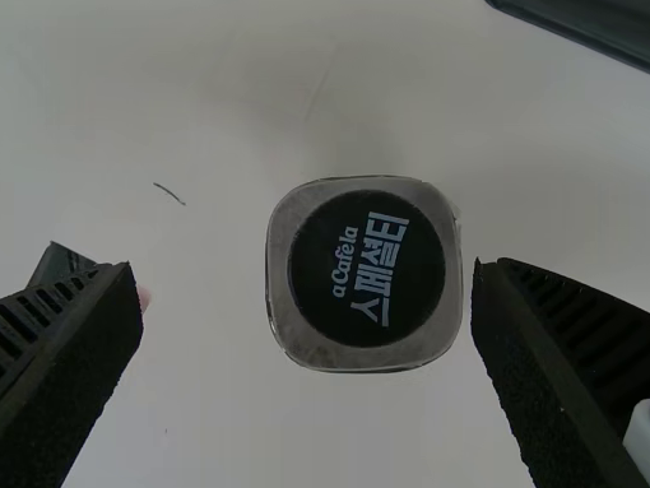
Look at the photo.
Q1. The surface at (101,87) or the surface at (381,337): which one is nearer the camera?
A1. the surface at (381,337)

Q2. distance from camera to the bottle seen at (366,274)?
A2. about 12.0 centimetres

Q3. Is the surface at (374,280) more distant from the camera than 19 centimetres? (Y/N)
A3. N

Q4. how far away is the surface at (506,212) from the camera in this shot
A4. about 28.1 centimetres

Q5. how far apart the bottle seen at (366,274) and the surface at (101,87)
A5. about 25.6 centimetres

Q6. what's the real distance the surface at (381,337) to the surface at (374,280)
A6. about 1.3 centimetres

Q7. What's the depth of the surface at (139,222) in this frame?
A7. about 29.6 centimetres

